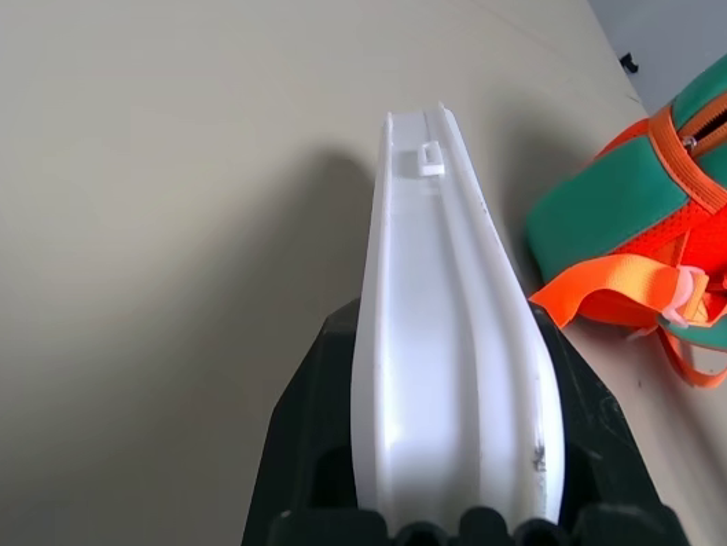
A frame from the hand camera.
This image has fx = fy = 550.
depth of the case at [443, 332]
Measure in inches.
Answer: 3.3in
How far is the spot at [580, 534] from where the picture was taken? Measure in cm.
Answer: 6.0cm
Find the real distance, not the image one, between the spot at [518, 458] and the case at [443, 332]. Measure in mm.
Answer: 22mm
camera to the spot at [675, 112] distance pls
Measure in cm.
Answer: 27.7cm
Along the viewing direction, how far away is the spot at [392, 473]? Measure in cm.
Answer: 7.2cm
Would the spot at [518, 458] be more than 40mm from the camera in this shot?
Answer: Yes
